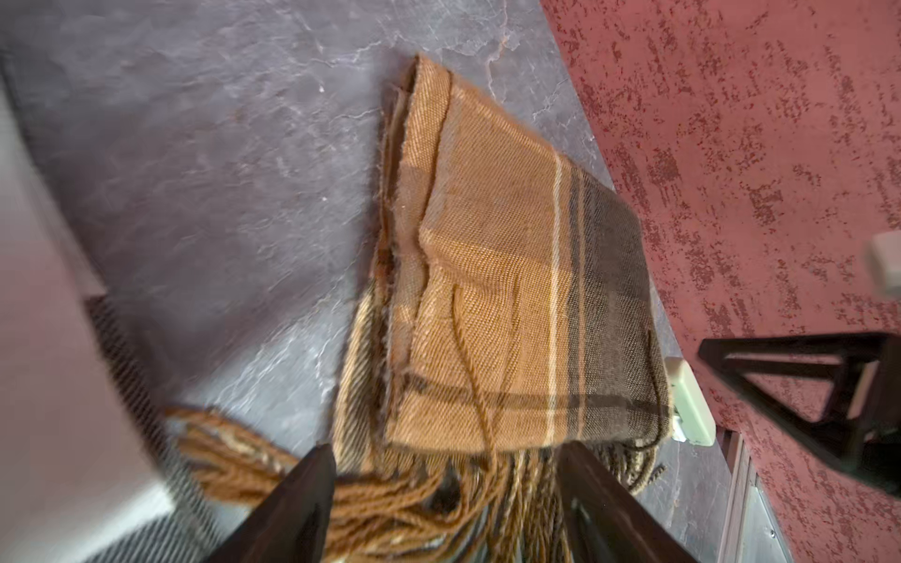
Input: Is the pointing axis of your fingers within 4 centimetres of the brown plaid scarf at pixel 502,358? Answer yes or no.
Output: no
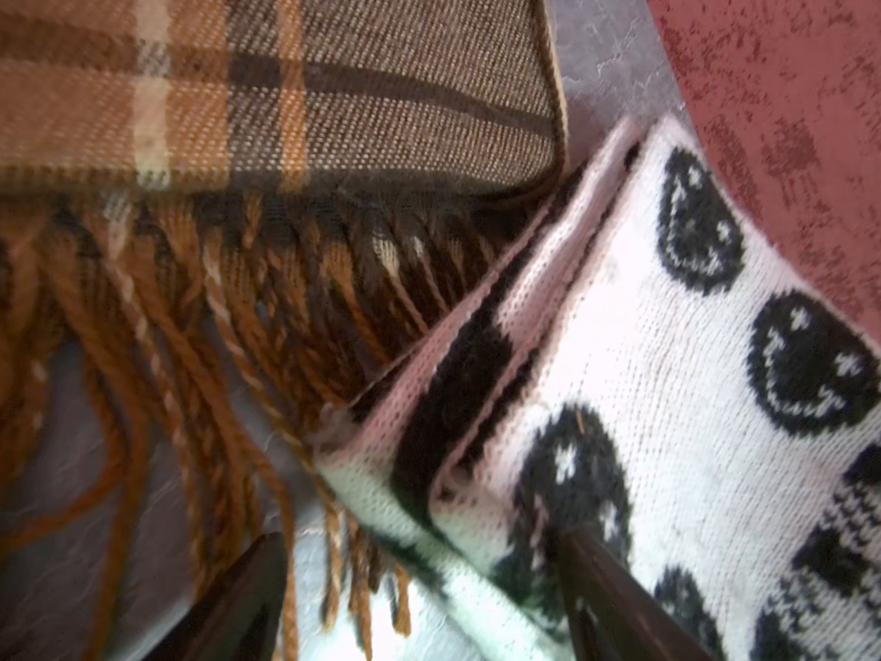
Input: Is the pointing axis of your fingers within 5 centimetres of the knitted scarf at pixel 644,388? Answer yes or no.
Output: no
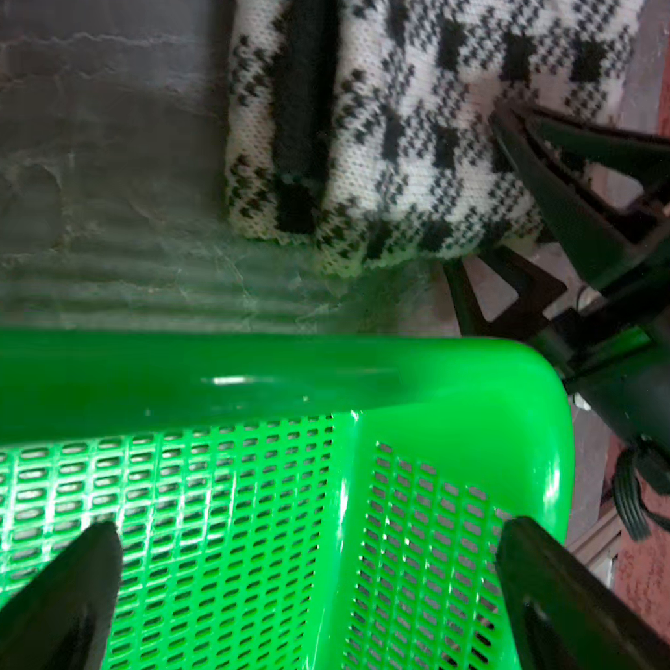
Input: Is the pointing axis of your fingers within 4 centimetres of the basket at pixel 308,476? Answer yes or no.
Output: no
